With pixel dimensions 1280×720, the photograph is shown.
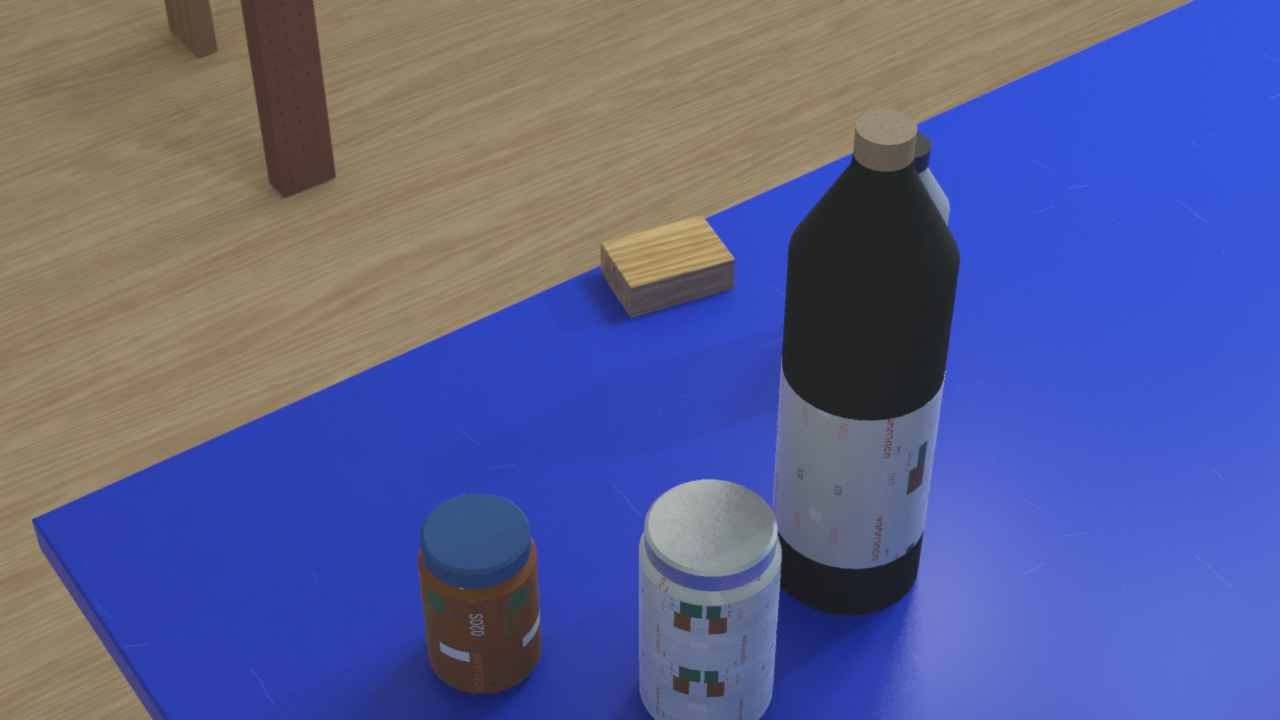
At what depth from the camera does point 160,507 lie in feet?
3.971

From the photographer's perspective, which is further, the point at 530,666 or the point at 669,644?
the point at 530,666

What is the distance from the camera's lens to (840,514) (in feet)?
3.579

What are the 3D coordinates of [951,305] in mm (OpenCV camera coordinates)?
(160, -28, 1021)

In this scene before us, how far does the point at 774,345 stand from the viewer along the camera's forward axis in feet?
4.330

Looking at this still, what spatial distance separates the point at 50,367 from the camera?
2.290 metres

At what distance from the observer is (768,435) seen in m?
1.256

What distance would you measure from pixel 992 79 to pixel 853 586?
171.3 cm

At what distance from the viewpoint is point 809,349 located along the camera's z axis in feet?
3.372

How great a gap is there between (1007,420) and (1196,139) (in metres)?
0.356

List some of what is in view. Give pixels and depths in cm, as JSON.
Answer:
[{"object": "bottle", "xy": [862, 377], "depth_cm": 102.2}, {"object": "block", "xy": [667, 266], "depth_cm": 133.9}]

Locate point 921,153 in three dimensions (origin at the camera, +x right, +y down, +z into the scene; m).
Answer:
(0.172, -0.127, 1.219)

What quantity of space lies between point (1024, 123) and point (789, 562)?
20.23 inches

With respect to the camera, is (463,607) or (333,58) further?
(333,58)

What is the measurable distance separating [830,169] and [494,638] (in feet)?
1.766

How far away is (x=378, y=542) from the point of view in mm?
1189

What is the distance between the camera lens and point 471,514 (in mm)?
1064
